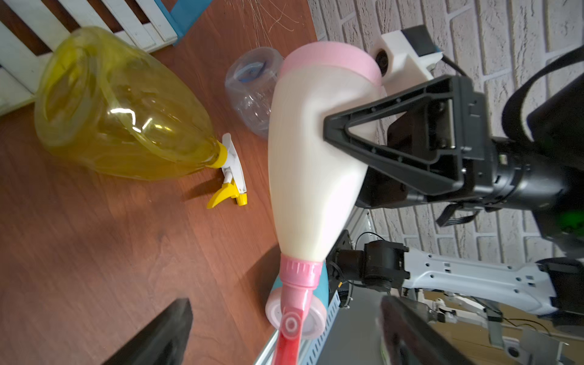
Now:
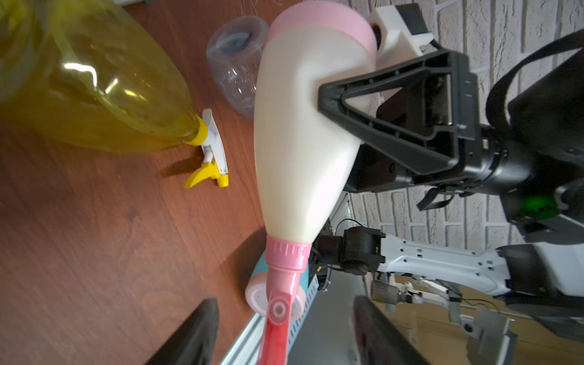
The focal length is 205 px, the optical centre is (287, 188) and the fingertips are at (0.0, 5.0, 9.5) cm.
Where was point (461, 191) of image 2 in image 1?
[482, 207]
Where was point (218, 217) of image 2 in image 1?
[237, 235]
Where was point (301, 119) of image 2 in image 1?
[308, 148]
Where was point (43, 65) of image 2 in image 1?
[94, 113]
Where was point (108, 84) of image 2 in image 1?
[144, 123]
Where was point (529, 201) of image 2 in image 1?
[564, 216]
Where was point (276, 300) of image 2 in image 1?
[288, 316]
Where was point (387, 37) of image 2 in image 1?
[394, 61]
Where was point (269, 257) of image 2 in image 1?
[283, 275]
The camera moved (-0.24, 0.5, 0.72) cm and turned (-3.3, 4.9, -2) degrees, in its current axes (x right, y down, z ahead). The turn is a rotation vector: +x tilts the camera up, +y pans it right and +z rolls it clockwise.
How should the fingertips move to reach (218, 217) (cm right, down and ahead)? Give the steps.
Same point in image 1: (237, 235)
Lens distortion: small
With the camera's turn undone = (237, 235) rotated by (3.3, -4.9, 2) degrees = (217, 222)
Disparity in y = 222 − 217 = 5 px, too small to triangulate
Estimated depth ≈ 28.0 cm
Right of the camera ≈ -9.4 cm
Down from the camera ≈ 3.7 cm
Offset = (right, down, depth) − fingertips = (-9.4, 3.7, 28.0) − (0.0, 5.0, 9.5) = (-9.4, -1.3, 18.5) cm
Between the fingers? no
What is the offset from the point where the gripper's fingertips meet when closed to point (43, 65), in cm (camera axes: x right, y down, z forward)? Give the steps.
Same point in image 1: (94, 113)
Lens distortion: small, but non-square pixels can throw off triangulation
Estimated depth ≈ 10.7 cm
Right of the camera ≈ -12.7 cm
Down from the camera ≈ -6.0 cm
Offset = (right, down, depth) − fingertips = (-12.7, -6.0, 10.7) − (0.0, 5.0, 9.5) = (-12.7, -11.0, 1.2) cm
Between the fingers? no
